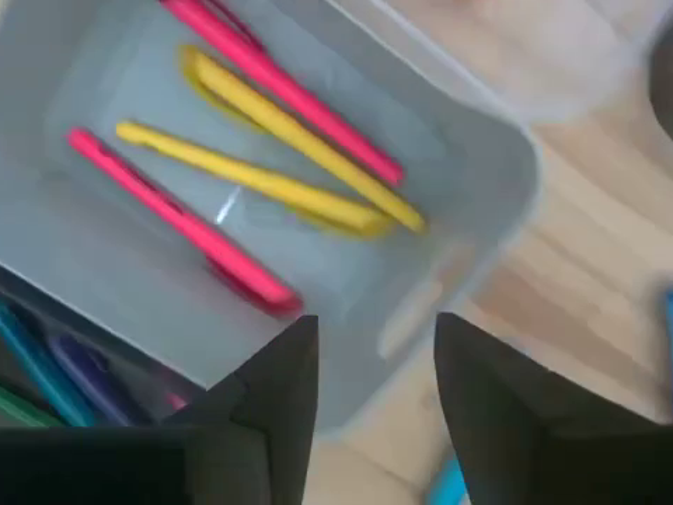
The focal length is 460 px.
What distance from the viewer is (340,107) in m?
0.217

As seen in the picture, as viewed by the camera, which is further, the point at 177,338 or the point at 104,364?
the point at 104,364

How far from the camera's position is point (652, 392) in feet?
0.850

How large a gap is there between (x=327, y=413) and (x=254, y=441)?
13.4 cm

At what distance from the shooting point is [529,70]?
216 millimetres

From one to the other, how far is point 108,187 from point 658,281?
29.3 centimetres

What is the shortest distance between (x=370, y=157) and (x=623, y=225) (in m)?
0.138

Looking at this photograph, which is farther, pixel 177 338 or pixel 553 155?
pixel 553 155

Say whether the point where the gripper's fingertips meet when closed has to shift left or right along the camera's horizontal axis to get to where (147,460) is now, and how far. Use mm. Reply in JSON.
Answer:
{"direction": "left", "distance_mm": 26}

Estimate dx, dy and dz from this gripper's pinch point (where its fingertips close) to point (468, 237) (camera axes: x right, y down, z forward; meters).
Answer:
(0.040, -0.025, 0.065)

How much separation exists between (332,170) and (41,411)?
21.2 cm

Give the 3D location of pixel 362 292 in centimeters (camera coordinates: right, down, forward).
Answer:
(1.4, 2.1, 24.0)

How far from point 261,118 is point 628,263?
0.205m

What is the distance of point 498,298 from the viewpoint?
0.244m

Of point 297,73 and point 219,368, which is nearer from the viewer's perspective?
point 219,368

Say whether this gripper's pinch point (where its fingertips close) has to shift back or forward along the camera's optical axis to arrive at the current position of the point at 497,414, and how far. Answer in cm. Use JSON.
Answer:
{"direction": "back", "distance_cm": 3.5}

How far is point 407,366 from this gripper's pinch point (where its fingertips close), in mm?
68

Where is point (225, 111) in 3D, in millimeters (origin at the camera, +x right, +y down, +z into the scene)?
(-53, -67, 216)

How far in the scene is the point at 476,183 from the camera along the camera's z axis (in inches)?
8.78

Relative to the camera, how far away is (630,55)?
0.707 ft

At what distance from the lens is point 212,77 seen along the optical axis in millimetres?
207

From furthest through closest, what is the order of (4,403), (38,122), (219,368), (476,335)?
(4,403)
(38,122)
(219,368)
(476,335)

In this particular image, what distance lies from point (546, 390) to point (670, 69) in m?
0.216

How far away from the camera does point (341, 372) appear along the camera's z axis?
19.2 centimetres

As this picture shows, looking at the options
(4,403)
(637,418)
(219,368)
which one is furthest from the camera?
(4,403)

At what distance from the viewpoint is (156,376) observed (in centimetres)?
25.6

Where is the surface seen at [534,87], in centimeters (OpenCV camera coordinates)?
(9.6, -7.9, 21.7)
